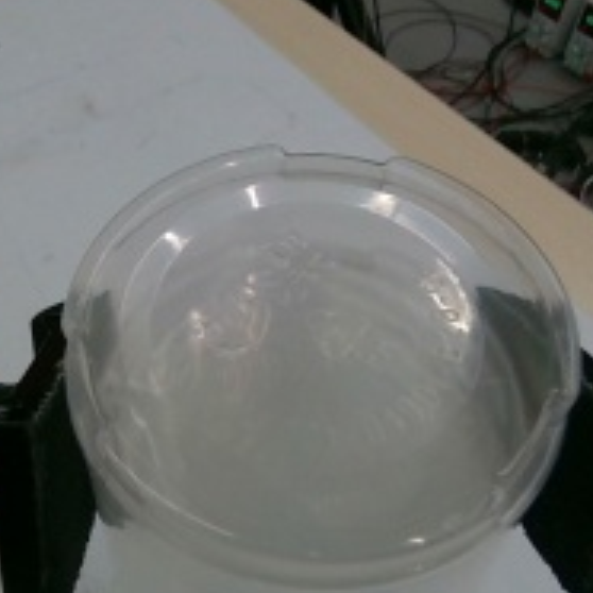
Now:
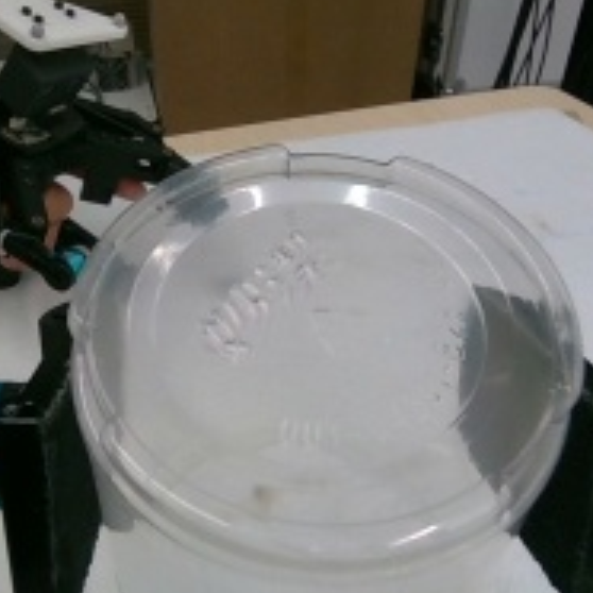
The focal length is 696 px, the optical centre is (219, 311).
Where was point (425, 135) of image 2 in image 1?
[4, 5]
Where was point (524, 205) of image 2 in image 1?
[77, 83]
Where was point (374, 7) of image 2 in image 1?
out of view
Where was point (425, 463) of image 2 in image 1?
moved
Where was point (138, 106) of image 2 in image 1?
out of view
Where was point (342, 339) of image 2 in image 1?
moved
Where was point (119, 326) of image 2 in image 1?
moved
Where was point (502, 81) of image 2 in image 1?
out of view
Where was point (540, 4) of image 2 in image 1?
out of view
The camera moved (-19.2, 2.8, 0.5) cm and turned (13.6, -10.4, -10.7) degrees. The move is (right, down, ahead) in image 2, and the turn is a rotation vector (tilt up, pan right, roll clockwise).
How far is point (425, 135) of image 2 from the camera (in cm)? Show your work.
In image 1: (4, 5)
Lens distortion: small
With the camera's turn undone = (4, 5) rotated by (-13.6, 10.4, 10.7) degrees = (186, 173)
Disparity in x = 186 - 425 = -239 px
Pixels from centre = 186 - 219 = -33 px
Depth = (focal length · move right - pixels from centre · move ahead) / disparity = (696 · (-19.2) - (-33) · 0.5) / (-239) = (-13363.2 - (-16.5)) / (-239) = -13346.7 / (-239) = 55.8 cm
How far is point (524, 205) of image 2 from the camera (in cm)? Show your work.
In image 1: (77, 83)
Lens distortion: small
With the camera's turn undone = (77, 83) rotated by (-13.6, 10.4, 10.7) degrees = (236, 248)
Disparity in x = 236 - 524 = -288 px
Pixels from centre = 236 - 219 = 17 px
Depth = (focal length · move right - pixels from centre · move ahead) / disparity = (696 · (-19.2) - 17 · 0.5) / (-288) = (-13363.2 - 8.5) / (-288) = -13371.7 / (-288) = 46.4 cm
